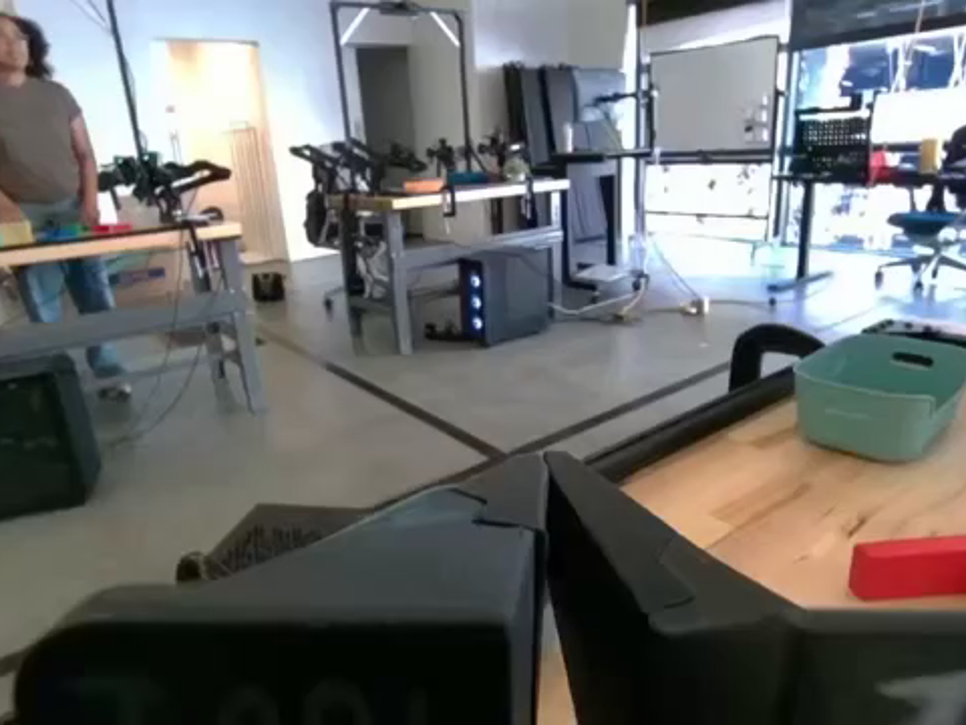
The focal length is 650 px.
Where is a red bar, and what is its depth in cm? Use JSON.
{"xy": [902, 566], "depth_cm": 35.2}
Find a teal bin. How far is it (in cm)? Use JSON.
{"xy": [876, 415], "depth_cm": 48.9}
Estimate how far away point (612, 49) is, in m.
4.596
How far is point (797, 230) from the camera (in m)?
4.436
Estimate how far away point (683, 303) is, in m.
4.061
